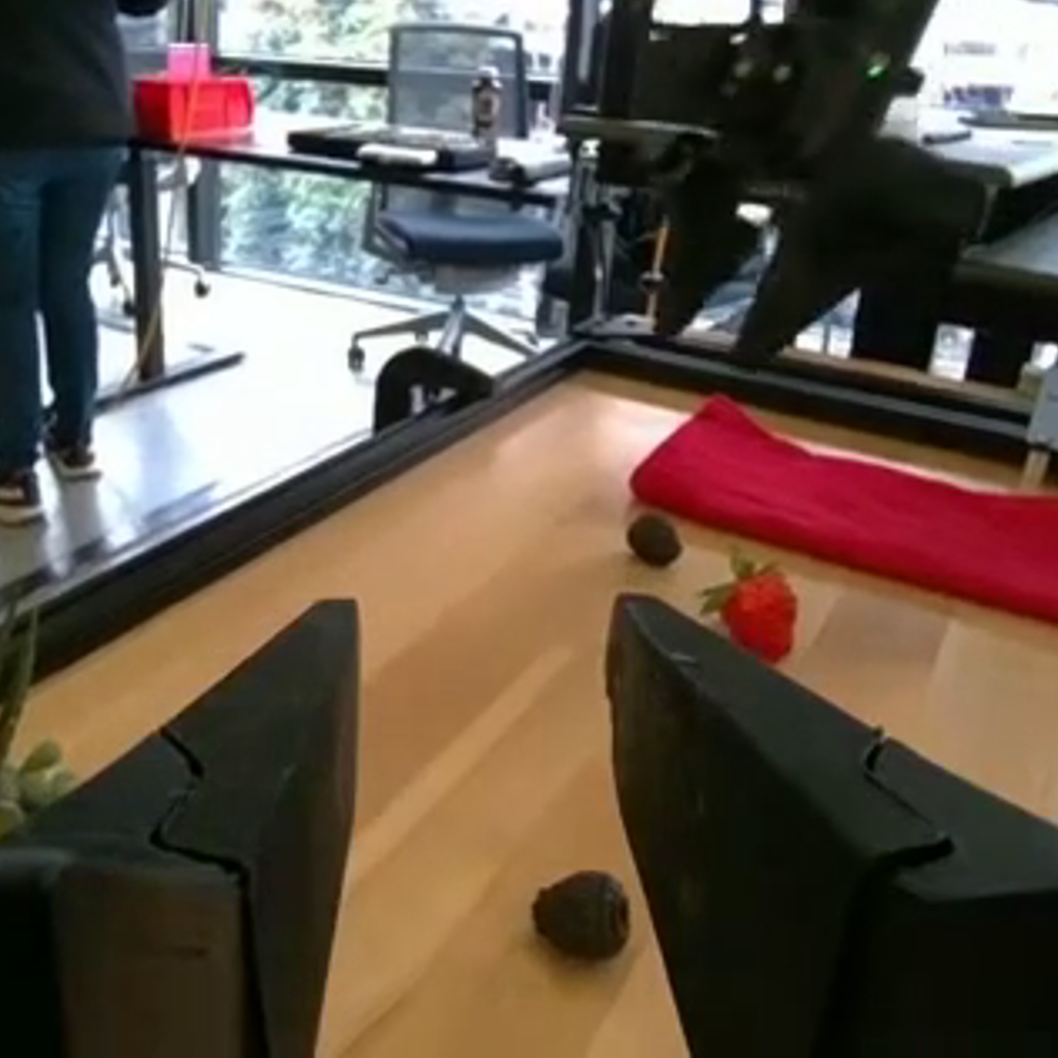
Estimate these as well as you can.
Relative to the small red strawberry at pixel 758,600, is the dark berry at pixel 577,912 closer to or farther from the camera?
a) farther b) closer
b)
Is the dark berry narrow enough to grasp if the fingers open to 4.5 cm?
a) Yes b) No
a)
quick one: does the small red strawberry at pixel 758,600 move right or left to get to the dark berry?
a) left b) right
a)
